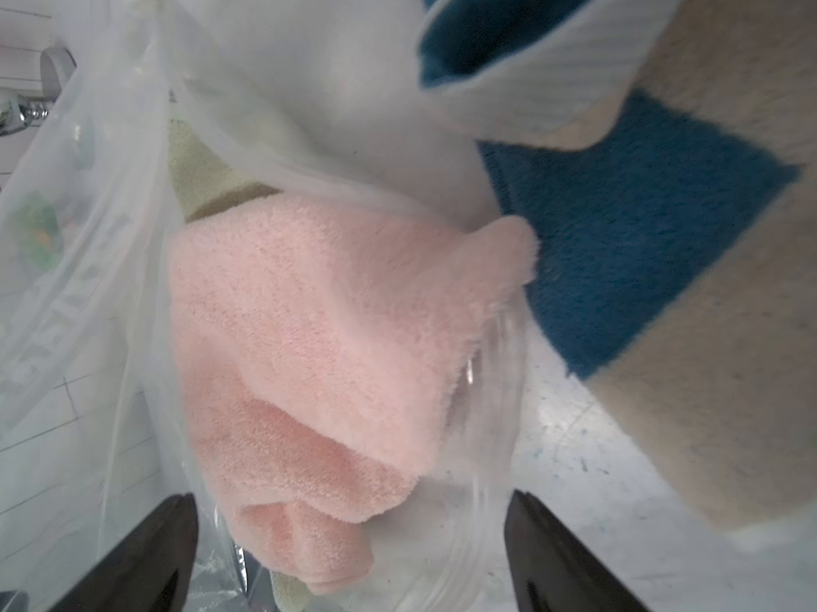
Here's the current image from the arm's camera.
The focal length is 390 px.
Operator: How far ahead along the tool axis is the folded towel at pixel 321,319 from the TCP?
a. 13.5 cm b. 7.5 cm c. 24.4 cm d. 44.1 cm
Robot: b
Operator: Are you pointing at the folded towel at pixel 321,319 closely enough that the miss is under 3.6 cm?
a. No b. Yes
Robot: b
